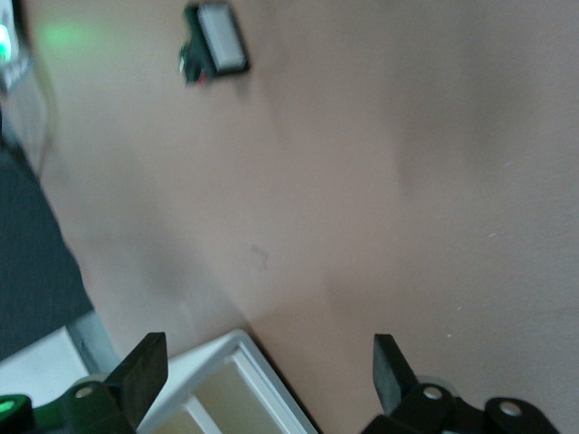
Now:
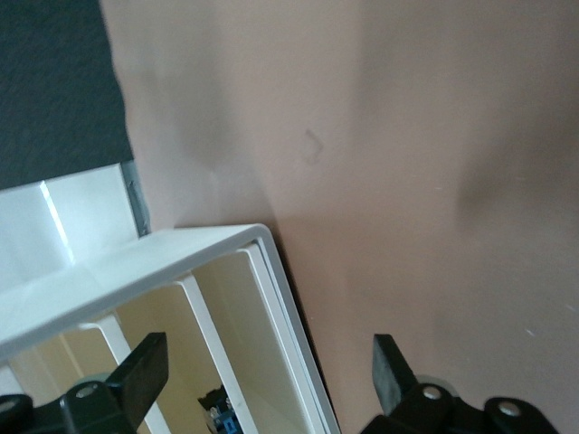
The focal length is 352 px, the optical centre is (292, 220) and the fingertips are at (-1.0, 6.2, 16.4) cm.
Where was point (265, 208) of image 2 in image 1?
[237, 316]
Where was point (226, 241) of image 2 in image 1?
[214, 353]
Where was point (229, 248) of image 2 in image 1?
[218, 359]
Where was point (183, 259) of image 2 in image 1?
[182, 382]
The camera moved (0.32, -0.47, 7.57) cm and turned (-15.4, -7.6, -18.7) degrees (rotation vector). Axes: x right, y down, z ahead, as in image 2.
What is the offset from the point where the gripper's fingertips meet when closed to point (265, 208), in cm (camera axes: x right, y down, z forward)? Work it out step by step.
In image 1: (237, 316)
Lens distortion: small
Corrected for the turn = (237, 316) rotated by (15.4, 7.6, 18.7) degrees = (273, 206)
Parallax in x = 273 - 265 = 8 px, too small to triangulate
Depth ≈ 34.5 cm
Right of the camera = (x - centre x) * depth / focal length = (265 - 292) * 34.5 / 352 = -2.6 cm
Down from the camera = (y - centre y) * depth / focal length = (208 - 220) * 34.5 / 352 = -1.2 cm
Offset = (right, down, depth) - fingertips = (-2.6, -1.2, 34.5) - (-1.0, 6.2, 16.4) = (-1.6, -7.4, 18.1) cm
Between the fingers? no
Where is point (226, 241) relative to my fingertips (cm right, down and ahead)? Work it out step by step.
In image 1: (214, 353)
Lens distortion: small, but the parallax is too slight for a reliable depth
Depth ≈ 31.0 cm
Right of the camera = (x - centre x) * depth / focal length = (226 - 292) * 31.0 / 352 = -5.8 cm
Down from the camera = (y - centre y) * depth / focal length = (241 - 220) * 31.0 / 352 = 1.8 cm
Offset = (right, down, depth) - fingertips = (-5.8, 1.8, 31.0) - (-1.0, 6.2, 16.4) = (-4.8, -4.4, 14.6) cm
Between the fingers? no
